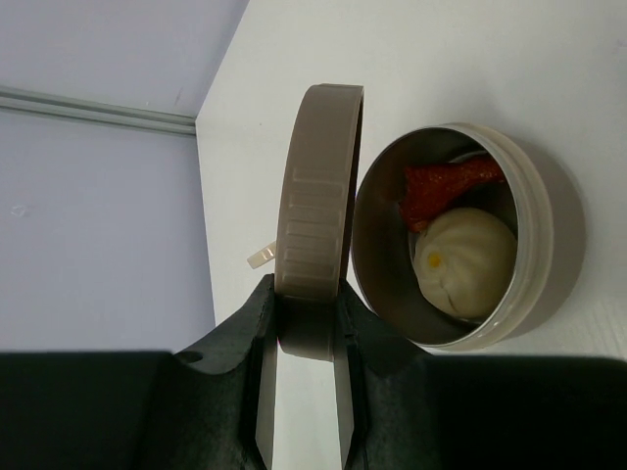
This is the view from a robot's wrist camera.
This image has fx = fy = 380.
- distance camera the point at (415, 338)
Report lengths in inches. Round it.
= 8
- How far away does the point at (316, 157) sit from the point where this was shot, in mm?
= 119
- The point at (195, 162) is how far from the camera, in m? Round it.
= 0.77
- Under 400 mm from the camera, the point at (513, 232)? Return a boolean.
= True
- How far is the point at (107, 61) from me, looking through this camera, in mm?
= 596
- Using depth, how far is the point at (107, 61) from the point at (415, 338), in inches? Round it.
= 25
